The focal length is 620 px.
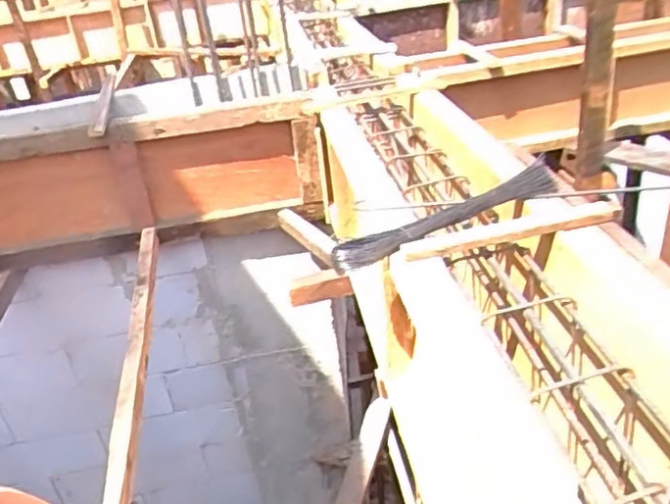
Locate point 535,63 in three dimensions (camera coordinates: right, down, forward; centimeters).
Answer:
(58.1, -54.7, 177.7)

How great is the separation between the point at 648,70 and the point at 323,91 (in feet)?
3.196

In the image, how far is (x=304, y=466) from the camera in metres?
2.647

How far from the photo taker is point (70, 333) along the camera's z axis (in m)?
2.193

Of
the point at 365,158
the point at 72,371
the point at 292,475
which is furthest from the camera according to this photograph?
the point at 292,475

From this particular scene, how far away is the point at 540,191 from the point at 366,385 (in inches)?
78.95

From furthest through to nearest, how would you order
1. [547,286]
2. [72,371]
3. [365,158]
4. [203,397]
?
[203,397] → [72,371] → [365,158] → [547,286]

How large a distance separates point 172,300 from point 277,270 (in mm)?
395

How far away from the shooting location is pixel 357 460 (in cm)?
254.8

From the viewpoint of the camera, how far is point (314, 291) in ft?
5.587

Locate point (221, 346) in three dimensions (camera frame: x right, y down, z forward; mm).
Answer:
(-427, 357, 2333)

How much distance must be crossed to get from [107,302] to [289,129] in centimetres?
89.7

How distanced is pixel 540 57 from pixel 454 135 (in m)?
0.399

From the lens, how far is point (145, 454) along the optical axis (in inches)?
102.43

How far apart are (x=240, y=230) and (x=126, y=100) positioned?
54.3 centimetres

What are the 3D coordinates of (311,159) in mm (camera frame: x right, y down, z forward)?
(-73, -293, 1949)

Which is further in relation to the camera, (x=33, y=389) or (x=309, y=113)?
(x=33, y=389)

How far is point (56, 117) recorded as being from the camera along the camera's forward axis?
1938mm

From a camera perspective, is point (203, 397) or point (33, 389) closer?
point (33, 389)

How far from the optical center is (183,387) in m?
2.389

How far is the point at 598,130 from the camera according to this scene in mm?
1663

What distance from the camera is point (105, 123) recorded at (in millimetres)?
1874

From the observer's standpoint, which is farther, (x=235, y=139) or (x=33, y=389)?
(x=33, y=389)
